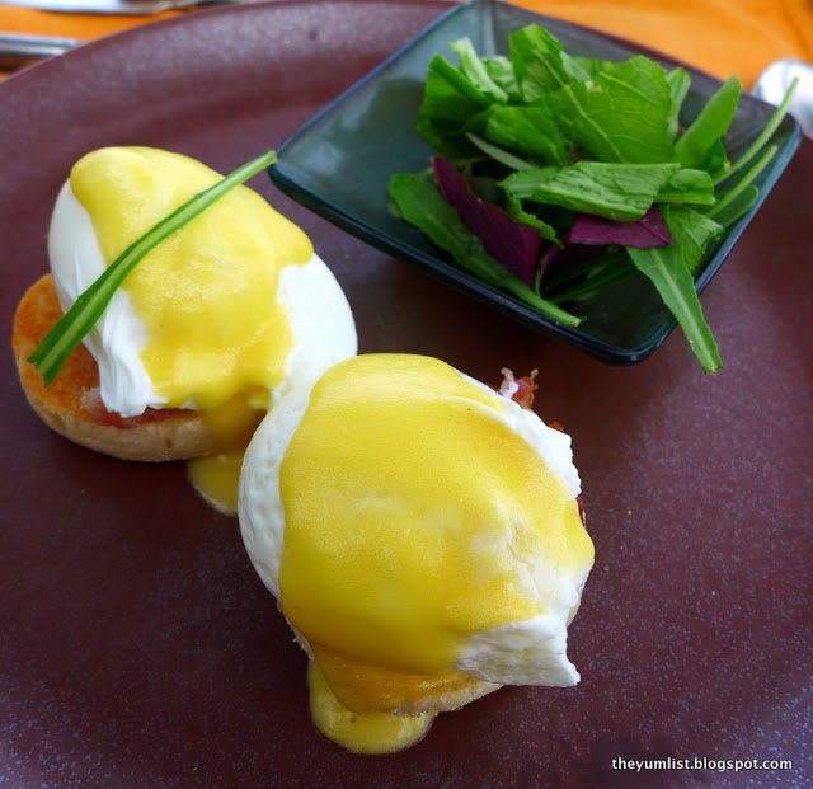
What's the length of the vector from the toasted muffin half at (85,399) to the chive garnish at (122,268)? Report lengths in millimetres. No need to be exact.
49
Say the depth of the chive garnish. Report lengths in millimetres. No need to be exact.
303
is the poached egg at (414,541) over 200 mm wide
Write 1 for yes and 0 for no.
0
